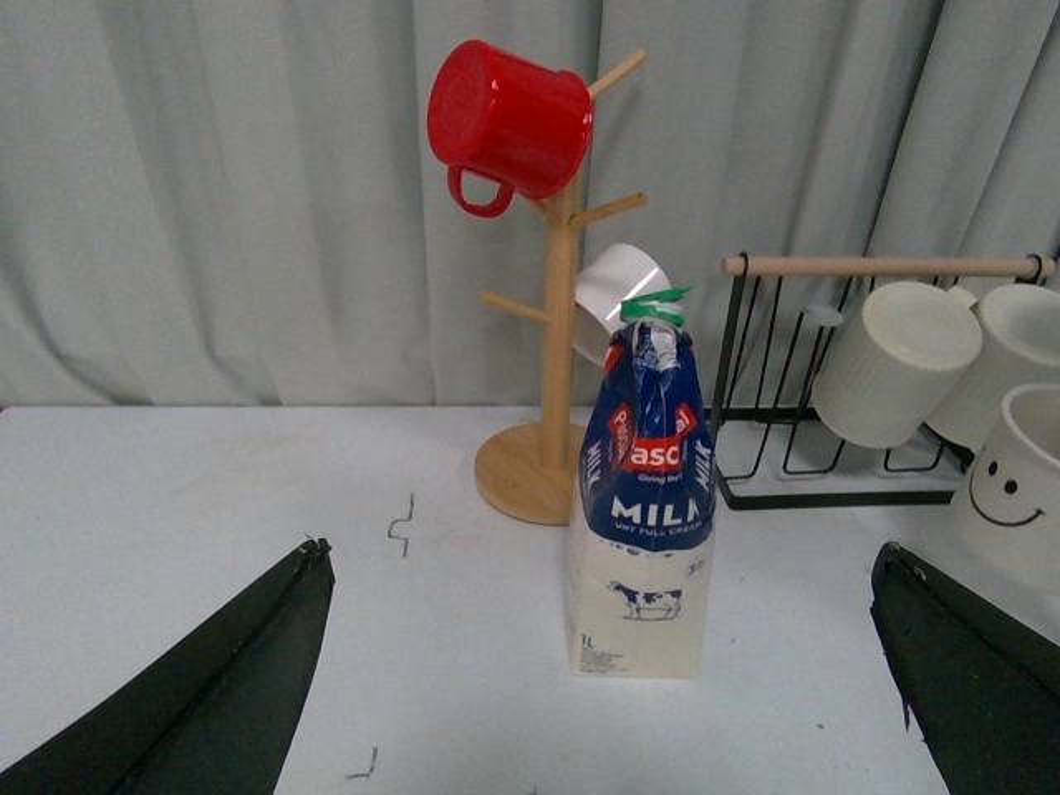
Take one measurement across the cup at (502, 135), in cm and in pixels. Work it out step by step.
Physical span ≈ 9.0 cm
Opposite edges: (428, 110), (580, 163)
Span in pixels = √((580 − 428)² + (163 − 110)²) = 161 px
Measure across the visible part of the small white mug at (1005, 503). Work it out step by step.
Physical span ≈ 9.1 cm
Opposite edges: (1005, 398), (1005, 572)
Span in pixels = 572 − 398 = 174 px
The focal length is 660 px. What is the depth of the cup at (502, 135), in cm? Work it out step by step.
Distance from the camera = focal length × physical span / span in pixels = 660 × 9.0 / 161 = 36.9 cm
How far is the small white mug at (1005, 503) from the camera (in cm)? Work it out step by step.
Distance from the camera = focal length × physical span / span in pixels = 660 × 9.1 / 174 = 34.5 cm
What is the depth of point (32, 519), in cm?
47.9
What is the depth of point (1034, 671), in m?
0.072
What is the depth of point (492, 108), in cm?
33.0
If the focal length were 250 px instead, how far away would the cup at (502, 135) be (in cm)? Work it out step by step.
Distance from the camera = focal length × physical span / span in pixels = 250 × 9.0 / 161 = 14.0 cm
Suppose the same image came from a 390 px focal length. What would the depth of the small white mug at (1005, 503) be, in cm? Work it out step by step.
Distance from the camera = focal length × physical span / span in pixels = 390 × 9.1 / 174 = 20.4 cm
